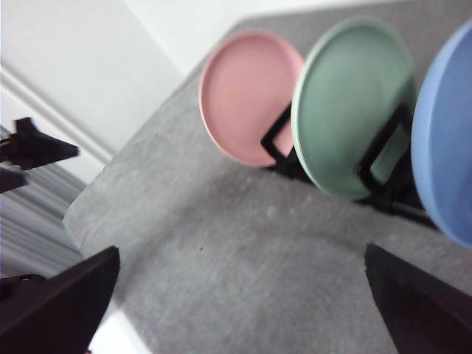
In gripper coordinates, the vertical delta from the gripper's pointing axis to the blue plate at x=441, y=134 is 9 mm up.
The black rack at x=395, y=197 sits 393 mm from the camera.
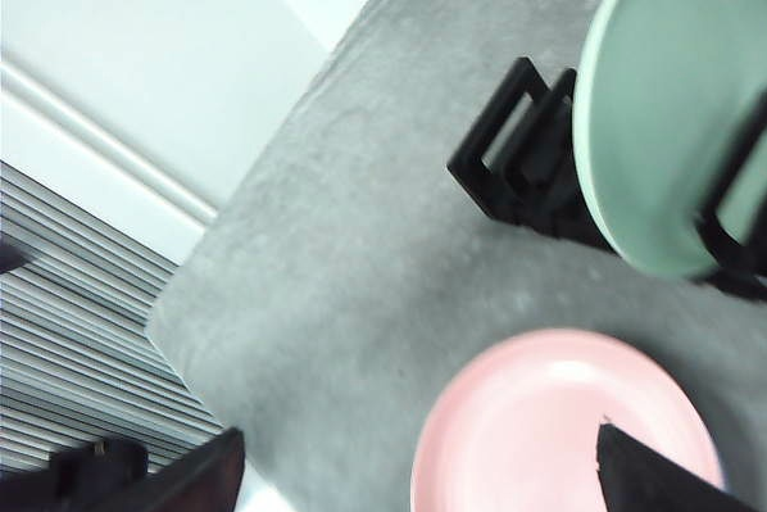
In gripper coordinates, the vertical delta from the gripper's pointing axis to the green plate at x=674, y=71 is 77 mm up.
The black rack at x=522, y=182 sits 478 mm from the camera.
